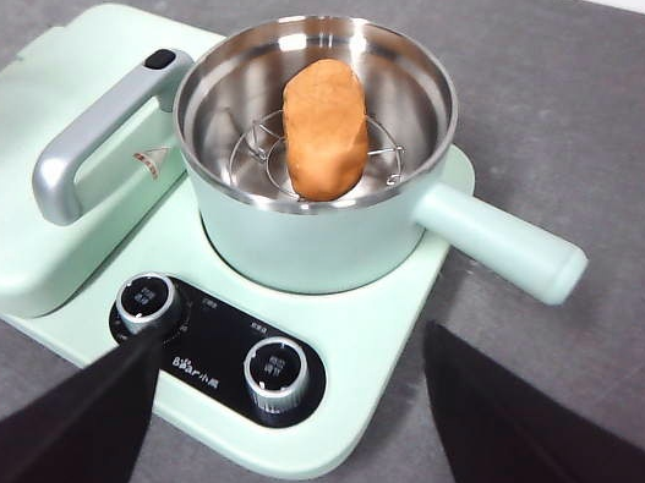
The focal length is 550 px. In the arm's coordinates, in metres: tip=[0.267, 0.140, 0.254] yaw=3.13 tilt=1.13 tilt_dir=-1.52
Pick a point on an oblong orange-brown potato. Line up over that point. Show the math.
Oblong orange-brown potato: at (324, 129)
Going straight down, the gripper lands: below the picture
Error right in the picture ≈ 0.009 m
Error up in the picture ≈ 0.173 m
Picture right, in the arm's axes = (cos(yaw), sin(yaw)) = (cos(3.13), sin(3.13)) = (-1.000, 0.012)
Picture up, in the arm's axes = (-sin(yaw), cos(yaw)) = (-0.012, -1.000)
Move = error right × picture right + error up × picture up = 0.009 × (-1.000, 0.012) + 0.173 × (-0.012, -1.000) = (-0.011, -0.173) m
Goal = tip + move = (0.267, 0.140) + (-0.011, -0.173) = (0.256, -0.033) m
Distance to move = √((-0.011)² + (-0.173)²) = 0.173 m
Lined up before the move (within 0.02 m)? 0.173 ≥ 0.02, so no
